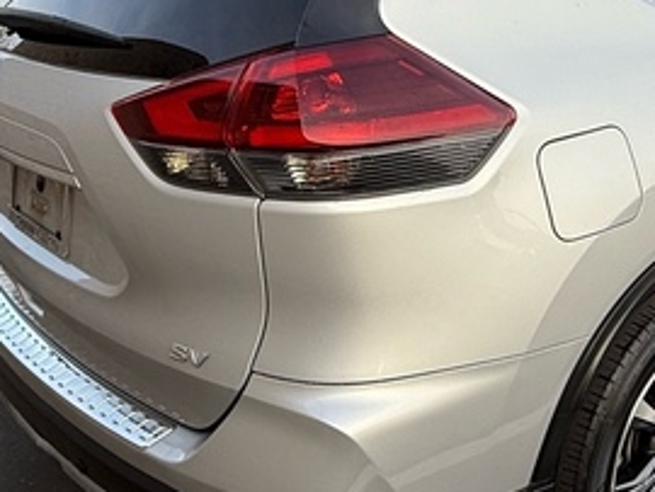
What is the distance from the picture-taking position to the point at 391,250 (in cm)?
151

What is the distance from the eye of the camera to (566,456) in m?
1.82

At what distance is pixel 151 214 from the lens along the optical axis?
169cm

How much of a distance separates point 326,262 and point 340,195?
4.3 inches

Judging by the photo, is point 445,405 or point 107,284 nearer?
point 445,405

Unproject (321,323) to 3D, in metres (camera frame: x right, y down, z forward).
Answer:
(-0.01, 0.13, 1.56)

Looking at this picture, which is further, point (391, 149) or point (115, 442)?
point (115, 442)

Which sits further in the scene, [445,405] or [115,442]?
[115,442]

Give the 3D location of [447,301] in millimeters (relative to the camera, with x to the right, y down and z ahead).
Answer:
(202, 94, 1563)

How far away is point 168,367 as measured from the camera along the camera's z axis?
1789 mm

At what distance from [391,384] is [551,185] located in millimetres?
439

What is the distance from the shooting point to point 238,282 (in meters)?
1.62

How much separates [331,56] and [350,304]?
1.31 ft

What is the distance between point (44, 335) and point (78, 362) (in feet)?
0.59

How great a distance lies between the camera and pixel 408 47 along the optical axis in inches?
60.2

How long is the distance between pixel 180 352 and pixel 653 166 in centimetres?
94

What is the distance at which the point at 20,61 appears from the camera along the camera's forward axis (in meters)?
2.05

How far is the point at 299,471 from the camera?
1.60 metres

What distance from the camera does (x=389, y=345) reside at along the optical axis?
5.12 feet

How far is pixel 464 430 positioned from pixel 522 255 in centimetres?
33

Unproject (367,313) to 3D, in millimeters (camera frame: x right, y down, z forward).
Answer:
(68, 110, 1539)
